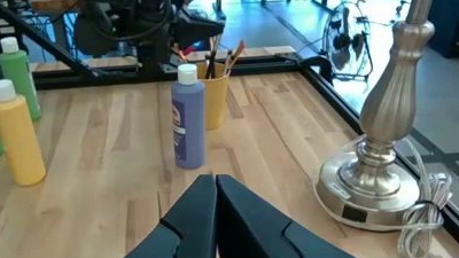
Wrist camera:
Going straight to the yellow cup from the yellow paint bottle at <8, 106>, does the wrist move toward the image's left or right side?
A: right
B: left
A
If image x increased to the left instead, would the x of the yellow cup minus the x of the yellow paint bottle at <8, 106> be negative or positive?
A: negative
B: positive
A
